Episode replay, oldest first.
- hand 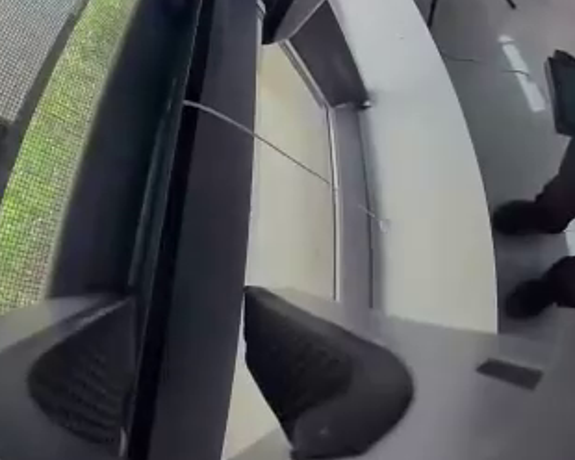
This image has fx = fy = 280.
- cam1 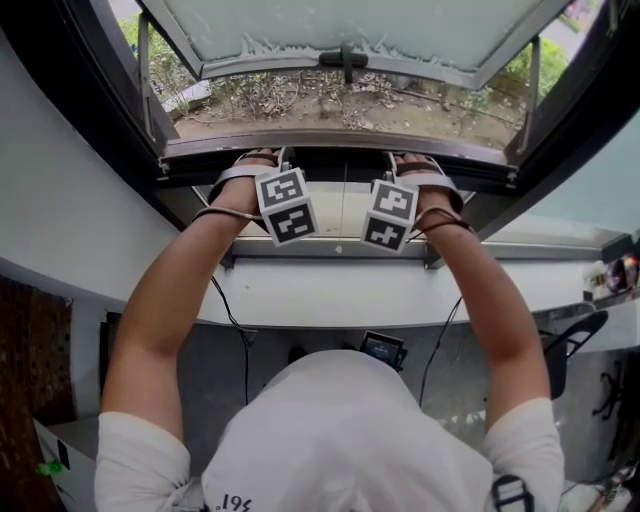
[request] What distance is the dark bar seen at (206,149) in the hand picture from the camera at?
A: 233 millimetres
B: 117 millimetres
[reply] B: 117 millimetres
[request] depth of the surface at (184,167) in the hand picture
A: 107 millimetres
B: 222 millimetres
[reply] A: 107 millimetres
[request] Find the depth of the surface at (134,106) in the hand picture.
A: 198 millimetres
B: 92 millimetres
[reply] B: 92 millimetres
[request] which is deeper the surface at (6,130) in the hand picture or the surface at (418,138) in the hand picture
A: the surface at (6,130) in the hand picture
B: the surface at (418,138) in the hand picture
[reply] B: the surface at (418,138) in the hand picture
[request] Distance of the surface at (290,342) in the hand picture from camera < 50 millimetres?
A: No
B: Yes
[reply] A: No
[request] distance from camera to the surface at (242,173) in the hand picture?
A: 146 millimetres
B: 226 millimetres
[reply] A: 146 millimetres
